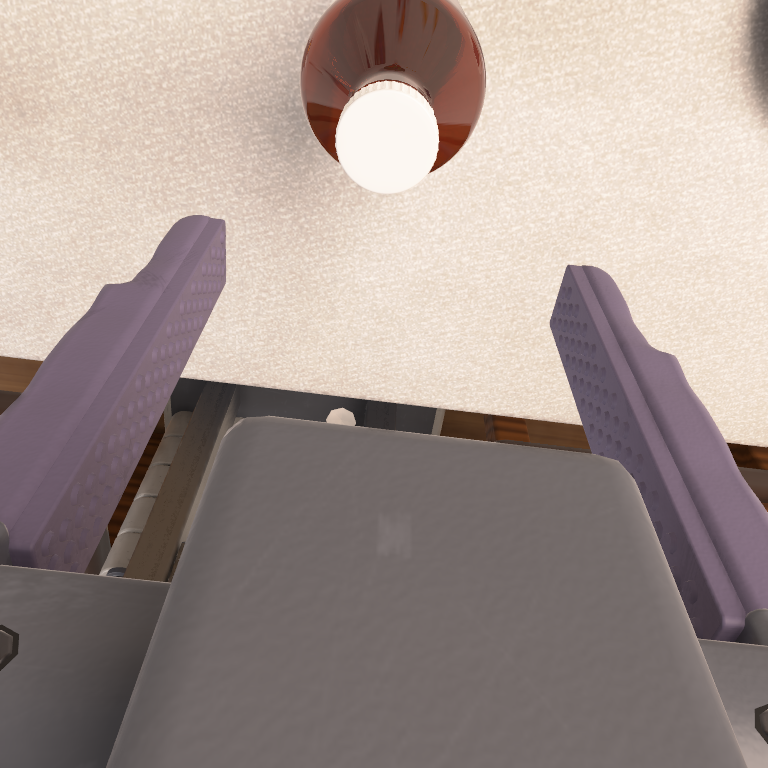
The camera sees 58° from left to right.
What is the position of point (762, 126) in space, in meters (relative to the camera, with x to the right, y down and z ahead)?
(0.290, -0.197, 0.526)

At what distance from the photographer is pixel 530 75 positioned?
20.09 inches

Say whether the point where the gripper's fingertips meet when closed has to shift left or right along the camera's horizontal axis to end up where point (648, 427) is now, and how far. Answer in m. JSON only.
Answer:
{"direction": "right", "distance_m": 0.041}

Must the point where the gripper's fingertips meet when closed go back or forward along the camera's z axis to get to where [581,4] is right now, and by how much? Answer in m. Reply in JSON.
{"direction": "forward", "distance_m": 0.317}

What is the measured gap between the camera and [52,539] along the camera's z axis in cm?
8.2

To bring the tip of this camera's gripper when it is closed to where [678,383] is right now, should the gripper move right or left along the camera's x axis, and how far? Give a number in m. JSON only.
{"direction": "right", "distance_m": 0.051}

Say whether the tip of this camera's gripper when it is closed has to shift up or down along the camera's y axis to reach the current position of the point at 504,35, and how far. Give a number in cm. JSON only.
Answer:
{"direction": "up", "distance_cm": 22.5}

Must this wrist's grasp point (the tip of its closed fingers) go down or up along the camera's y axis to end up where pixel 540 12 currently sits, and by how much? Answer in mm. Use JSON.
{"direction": "up", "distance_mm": 237}

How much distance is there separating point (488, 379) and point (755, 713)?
610mm

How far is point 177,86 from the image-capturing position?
0.52 meters

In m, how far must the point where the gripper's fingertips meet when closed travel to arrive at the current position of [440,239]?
0.43

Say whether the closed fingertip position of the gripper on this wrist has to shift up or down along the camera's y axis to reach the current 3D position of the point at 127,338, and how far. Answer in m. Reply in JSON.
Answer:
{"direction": "down", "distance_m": 0.019}

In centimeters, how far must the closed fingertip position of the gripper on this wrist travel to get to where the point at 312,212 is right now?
43.0

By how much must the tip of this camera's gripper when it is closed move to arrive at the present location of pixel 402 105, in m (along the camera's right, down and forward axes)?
(0.005, -0.082, 0.103)

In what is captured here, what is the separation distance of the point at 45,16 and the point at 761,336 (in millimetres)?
646

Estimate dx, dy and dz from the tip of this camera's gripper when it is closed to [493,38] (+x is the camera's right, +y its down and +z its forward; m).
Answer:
(0.077, -0.223, 0.331)

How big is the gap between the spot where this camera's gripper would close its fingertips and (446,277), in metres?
0.45

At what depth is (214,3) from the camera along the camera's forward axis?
0.49 metres

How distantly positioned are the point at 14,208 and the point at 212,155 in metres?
0.18

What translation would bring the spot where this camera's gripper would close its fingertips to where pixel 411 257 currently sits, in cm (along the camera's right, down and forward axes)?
(2.2, -8.3, 42.9)
